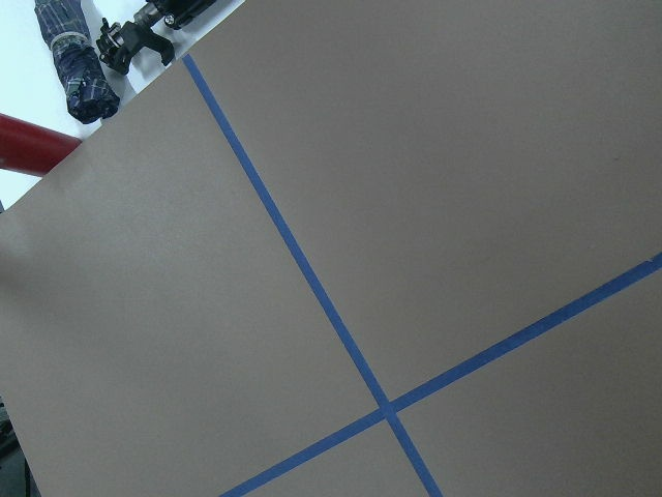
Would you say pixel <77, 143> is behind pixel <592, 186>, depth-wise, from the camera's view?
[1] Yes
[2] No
[1] Yes
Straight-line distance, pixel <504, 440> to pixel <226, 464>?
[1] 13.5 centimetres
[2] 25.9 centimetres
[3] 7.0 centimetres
[2] 25.9 centimetres
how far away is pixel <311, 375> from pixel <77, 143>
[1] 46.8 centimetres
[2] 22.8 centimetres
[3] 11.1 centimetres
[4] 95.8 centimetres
[1] 46.8 centimetres
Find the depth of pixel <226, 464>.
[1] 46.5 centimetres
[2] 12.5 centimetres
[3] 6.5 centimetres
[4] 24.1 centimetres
[1] 46.5 centimetres
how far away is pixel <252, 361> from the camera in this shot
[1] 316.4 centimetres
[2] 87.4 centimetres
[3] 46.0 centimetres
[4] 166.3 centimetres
[3] 46.0 centimetres
